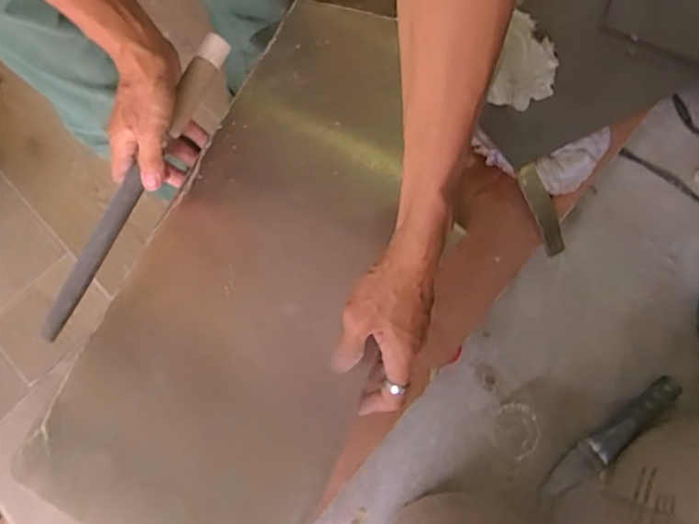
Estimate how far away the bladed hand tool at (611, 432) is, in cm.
62.0
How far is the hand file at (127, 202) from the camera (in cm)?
49.4
